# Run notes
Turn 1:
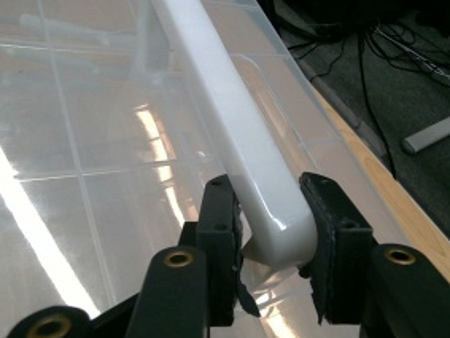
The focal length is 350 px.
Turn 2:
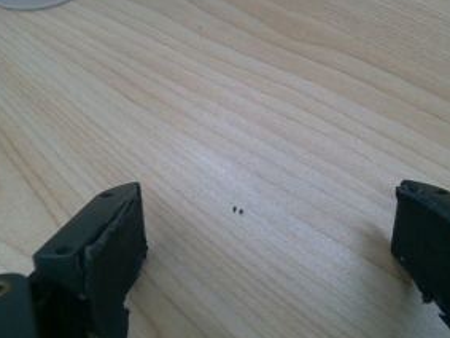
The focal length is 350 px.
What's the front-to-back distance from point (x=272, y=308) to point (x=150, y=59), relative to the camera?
0.05 metres.
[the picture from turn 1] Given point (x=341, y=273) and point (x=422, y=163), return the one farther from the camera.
Point (x=422, y=163).
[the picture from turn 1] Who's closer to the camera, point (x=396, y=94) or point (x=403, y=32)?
Point (x=396, y=94).
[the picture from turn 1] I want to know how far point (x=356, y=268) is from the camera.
0.07 metres.
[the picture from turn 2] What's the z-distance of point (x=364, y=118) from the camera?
0.13 metres.
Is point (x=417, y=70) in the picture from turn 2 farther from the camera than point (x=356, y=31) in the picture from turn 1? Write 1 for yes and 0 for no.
0
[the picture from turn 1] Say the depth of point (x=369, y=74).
1.53 metres.
